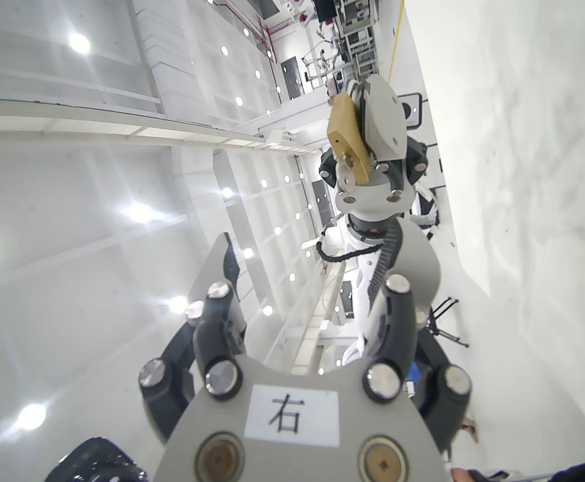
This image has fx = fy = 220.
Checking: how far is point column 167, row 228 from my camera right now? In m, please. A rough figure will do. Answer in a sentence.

Measured from the camera, point column 167, row 228 is 3.6 m away.

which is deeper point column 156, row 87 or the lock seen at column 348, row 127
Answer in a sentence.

Looking at point column 156, row 87 and the lock seen at column 348, row 127, the one further back is point column 156, row 87.

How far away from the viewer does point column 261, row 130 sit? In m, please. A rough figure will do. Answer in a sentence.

In camera coordinates, point column 261, row 130 has a depth of 5.2 m.

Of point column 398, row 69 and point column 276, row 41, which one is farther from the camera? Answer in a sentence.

Between point column 398, row 69 and point column 276, row 41, the one that lies farther from the camera is point column 276, row 41.

